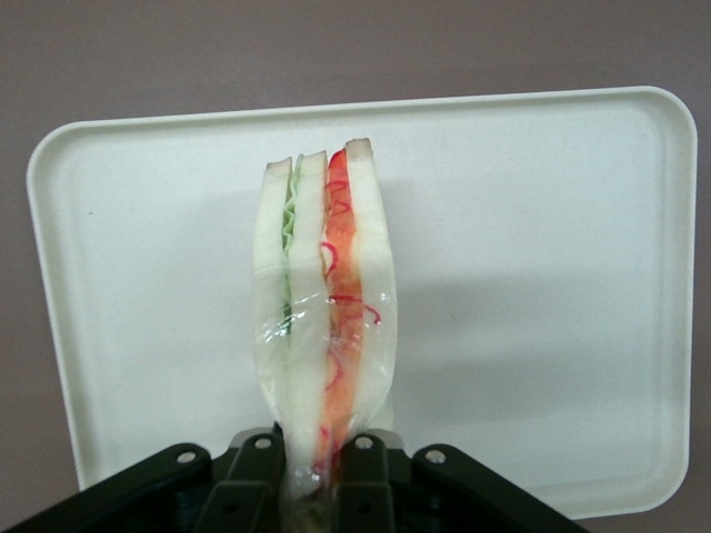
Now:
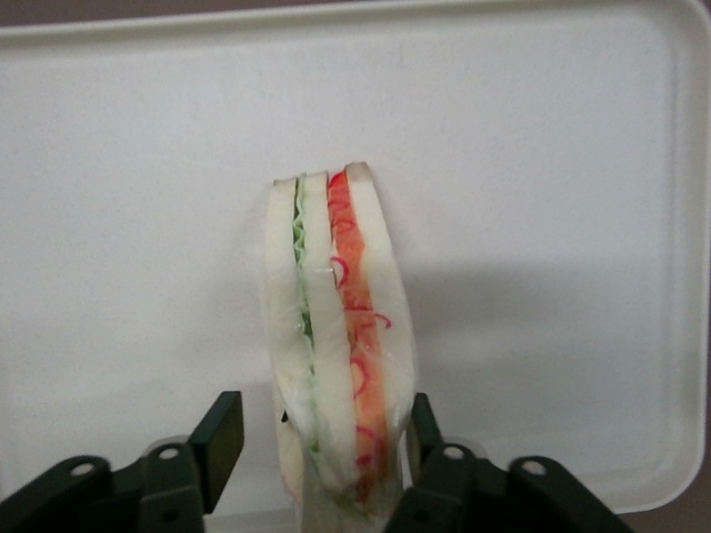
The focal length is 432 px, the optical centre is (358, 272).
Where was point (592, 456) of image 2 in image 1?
[596, 466]
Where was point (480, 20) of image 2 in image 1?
[509, 110]
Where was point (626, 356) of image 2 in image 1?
[624, 382]
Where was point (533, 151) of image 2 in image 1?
[550, 214]
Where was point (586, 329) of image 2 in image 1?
[591, 359]
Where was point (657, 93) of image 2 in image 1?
[650, 169]
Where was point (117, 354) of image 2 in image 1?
[205, 375]
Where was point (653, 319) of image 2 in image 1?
[647, 351]
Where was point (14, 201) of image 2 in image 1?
[130, 250]
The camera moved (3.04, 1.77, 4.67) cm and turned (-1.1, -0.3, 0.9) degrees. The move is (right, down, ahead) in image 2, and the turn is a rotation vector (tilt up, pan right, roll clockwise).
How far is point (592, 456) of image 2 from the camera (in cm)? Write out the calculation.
Match in image 1: (596, 466)
Lens distortion: small
With the camera's turn undone = (596, 466) rotated by (1.1, 0.3, -0.9) degrees = (600, 453)
Disparity in x = 600 - 592 = 8 px, too small to triangulate
Depth ≈ 23.6 cm
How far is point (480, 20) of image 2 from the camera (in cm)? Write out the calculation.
Match in image 1: (509, 110)
Lens distortion: small
With the camera's turn undone = (509, 110) rotated by (1.1, 0.3, -0.9) degrees = (510, 98)
Disparity in y = 98 - 20 = 78 px
Pixels from centre = 98 - 272 = -174 px
Depth = (focal length * move down - pixels from centre * move ahead) / disparity = (432 * 1.77 - (-174) * 4.67) / 78 = (764.64 - (-812.58)) / 78 = 1577.22 / 78 = 20.2 cm
